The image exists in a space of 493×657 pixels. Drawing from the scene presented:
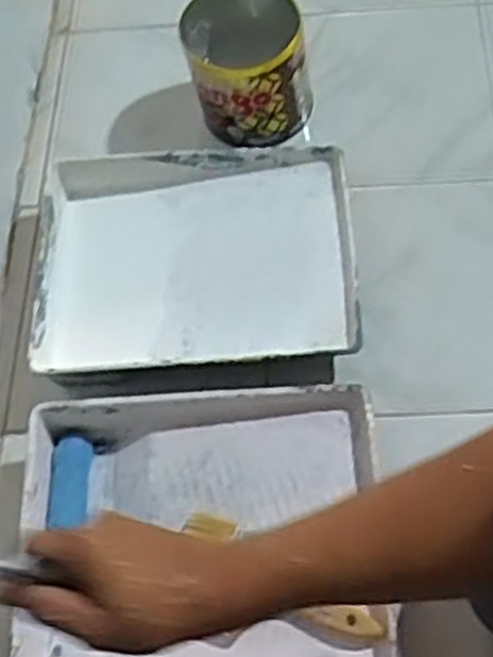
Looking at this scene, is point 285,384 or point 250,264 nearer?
point 285,384

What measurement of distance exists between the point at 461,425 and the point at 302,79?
1.679ft

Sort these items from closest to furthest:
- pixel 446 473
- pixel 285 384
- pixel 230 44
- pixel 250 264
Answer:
pixel 446 473, pixel 285 384, pixel 250 264, pixel 230 44

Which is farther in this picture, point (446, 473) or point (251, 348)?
point (251, 348)

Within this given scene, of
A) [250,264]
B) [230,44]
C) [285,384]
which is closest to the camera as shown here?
[285,384]

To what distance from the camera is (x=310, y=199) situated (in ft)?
3.474

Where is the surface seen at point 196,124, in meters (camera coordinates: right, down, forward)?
(-0.074, -0.297, 1.229)

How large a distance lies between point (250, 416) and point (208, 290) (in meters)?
0.180

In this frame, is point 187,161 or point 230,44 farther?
point 230,44

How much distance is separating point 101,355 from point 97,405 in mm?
65

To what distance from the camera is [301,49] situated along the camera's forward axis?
107.0cm

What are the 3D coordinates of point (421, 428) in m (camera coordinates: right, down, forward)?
(0.200, 0.114, 0.969)

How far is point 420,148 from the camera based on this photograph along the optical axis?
4.071ft

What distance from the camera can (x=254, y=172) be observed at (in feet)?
3.612

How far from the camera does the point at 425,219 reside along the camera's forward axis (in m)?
1.086

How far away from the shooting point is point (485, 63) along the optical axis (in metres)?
1.206

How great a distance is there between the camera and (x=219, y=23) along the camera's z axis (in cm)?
117.3

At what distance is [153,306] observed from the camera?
3.464 feet

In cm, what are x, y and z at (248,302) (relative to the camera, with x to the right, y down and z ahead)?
(0.2, -3.2, 103.8)

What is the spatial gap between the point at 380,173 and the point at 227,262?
1.067 feet

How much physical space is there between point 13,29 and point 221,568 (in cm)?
95.1

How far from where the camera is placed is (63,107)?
4.345ft

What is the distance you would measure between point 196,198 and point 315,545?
2.215 ft
